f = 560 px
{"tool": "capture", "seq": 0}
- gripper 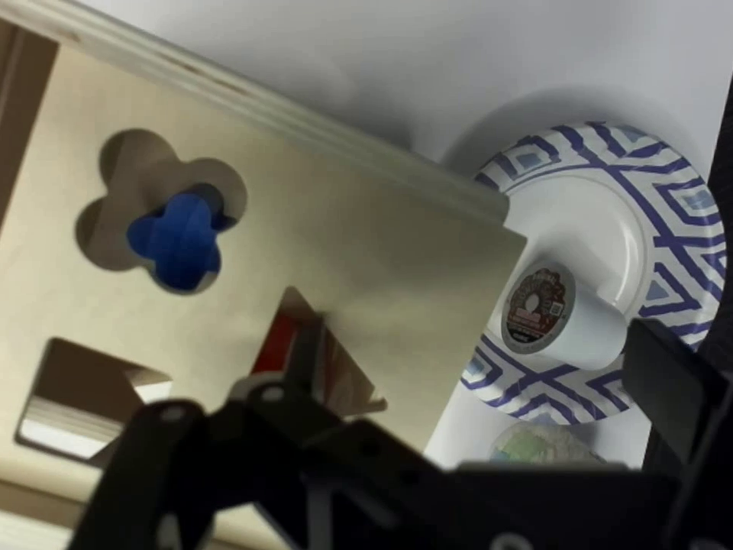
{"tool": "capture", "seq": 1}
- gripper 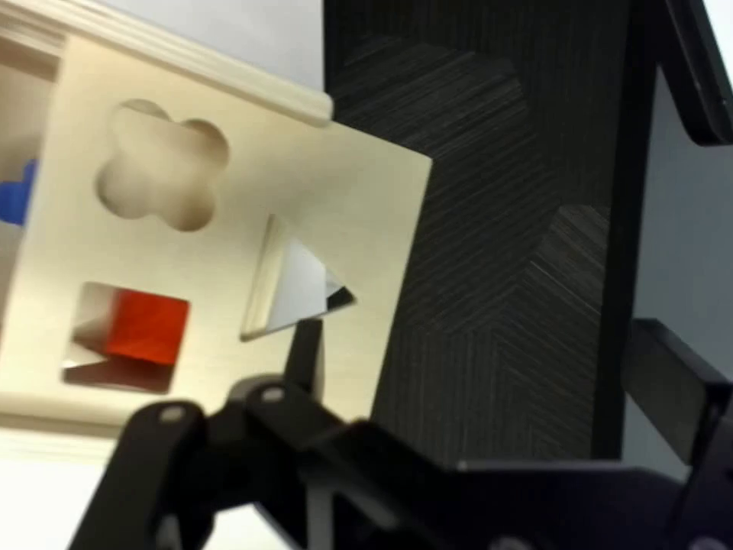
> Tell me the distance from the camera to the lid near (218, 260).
0.20 metres
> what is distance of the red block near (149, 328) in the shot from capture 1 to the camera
0.25 metres
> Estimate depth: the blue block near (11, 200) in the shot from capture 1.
0.24 metres
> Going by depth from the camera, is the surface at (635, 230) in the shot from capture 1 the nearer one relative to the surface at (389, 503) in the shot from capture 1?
no
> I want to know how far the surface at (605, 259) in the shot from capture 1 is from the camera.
1.59 metres
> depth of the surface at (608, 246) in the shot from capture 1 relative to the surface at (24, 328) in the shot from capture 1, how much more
1.41 metres
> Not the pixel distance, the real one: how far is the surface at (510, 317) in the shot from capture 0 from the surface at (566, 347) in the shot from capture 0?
0.04 metres
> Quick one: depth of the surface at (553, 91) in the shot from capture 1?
1.45 metres
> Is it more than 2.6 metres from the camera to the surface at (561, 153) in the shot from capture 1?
no
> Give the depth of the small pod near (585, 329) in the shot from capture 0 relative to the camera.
0.27 metres
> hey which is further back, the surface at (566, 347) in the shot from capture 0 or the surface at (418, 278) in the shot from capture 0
the surface at (566, 347) in the shot from capture 0
